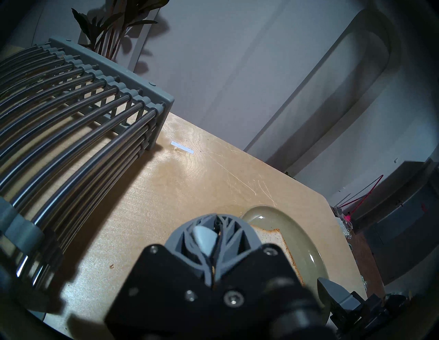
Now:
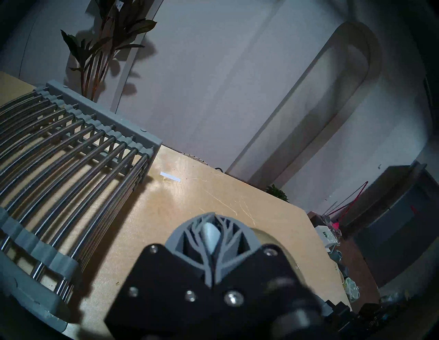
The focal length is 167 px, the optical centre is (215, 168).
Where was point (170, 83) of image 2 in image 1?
[183, 61]
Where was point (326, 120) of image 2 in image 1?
[346, 107]
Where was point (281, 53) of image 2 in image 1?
[302, 32]
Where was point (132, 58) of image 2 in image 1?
[145, 35]
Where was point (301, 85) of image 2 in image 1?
[321, 68]
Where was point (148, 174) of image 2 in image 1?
[157, 141]
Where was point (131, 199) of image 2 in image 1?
[136, 167]
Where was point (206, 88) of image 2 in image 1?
[221, 67]
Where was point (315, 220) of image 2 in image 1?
hidden
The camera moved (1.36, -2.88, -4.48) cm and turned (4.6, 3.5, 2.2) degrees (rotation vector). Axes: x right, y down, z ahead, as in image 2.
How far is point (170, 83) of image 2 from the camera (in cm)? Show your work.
Same point in image 1: (183, 61)
Lens distortion: too large to triangulate
Depth ≈ 147.4 cm
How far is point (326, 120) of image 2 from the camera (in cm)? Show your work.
Same point in image 1: (346, 107)
Lens distortion: too large to triangulate
Depth ≈ 182.7 cm
